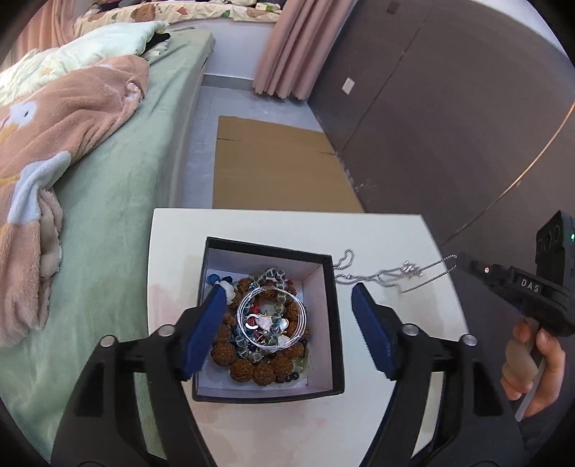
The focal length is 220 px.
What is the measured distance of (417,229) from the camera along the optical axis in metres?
0.355

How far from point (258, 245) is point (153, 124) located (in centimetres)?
31.3

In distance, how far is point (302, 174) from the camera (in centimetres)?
104.6

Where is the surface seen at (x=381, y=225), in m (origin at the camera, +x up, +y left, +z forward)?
(0.009, -0.147, 0.327)

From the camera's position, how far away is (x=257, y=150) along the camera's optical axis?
3.406 feet

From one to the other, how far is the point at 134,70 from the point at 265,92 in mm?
1258

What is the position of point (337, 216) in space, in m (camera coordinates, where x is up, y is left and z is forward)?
(0.020, -0.070, 0.304)

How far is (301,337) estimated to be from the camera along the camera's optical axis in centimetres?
17.3

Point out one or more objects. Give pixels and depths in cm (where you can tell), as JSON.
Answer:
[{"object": "green sheet", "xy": [118, 186], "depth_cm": 21.2}, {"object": "pink blanket", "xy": [54, 119]}, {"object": "black jewelry box", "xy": [332, 286], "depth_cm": 17.5}, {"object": "silver hoop earring", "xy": [271, 319]}, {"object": "necklace", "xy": [380, 276]}, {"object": "dark wall", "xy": [449, 107], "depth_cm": 55.3}]

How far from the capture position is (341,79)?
1.140m

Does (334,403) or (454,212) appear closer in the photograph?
(334,403)

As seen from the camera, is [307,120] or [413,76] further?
[307,120]

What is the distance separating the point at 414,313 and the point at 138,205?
15.07 inches

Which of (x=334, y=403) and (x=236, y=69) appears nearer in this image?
(x=334, y=403)

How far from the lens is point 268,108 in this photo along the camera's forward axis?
133.5 cm

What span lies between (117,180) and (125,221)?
0.069 metres

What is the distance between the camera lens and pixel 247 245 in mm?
169

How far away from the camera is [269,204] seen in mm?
879
